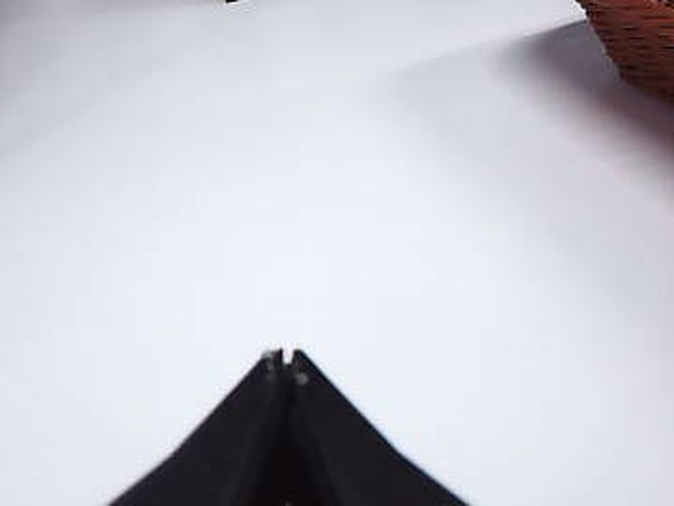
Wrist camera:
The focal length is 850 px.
Operator: What is the depth value of the spot at <357, 226>? Report lengths in inches. Round it. Don't use digits.
Robot: Fourteen inches.
Operator: Please tell me the depth of the spot at <564, 465> as seen from the camera. Report lengths in inches. Round it. Don't use digits.
Robot: Ten inches.
Operator: Out of the spot at <650, 499> and the spot at <557, 139>, which one is the farther away?
Robot: The spot at <557, 139>.
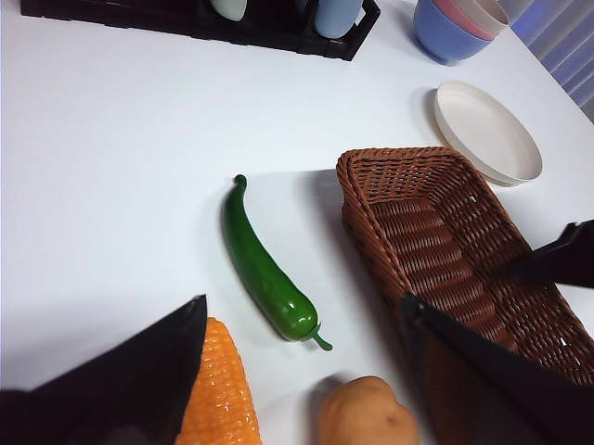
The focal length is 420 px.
Operator: What is the depth value of the spot at <322, 264>? Report lengths in inches. Round it. Don't use digits.
Robot: Sixteen inches.
Operator: Please tell me the depth of the spot at <405, 268> as seen from the camera. Report lengths in inches. Round it. Don't use digits.
Robot: Sixteen inches.
Operator: Out of the spot at <313, 139> and the spot at <106, 203>, which one is the farther away?
Robot: The spot at <313, 139>.
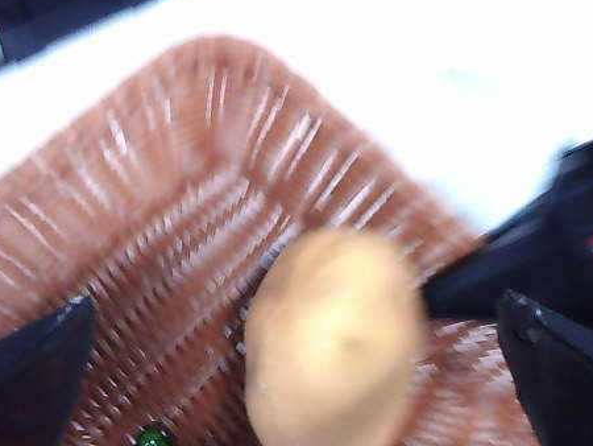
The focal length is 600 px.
Operator: What is the depth value of the spot at <498, 24>? Report lengths in inches. Round it. Don't use digits.
Robot: Twenty inches.
Operator: Please tell me the depth of the spot at <181, 9> as seen from the camera. Report lengths in inches. Round it. Don't use digits.
Robot: Twenty inches.
Operator: Out of the spot at <539, 293> and the spot at <182, 13>, which one is the farther away?
Robot: The spot at <182, 13>.
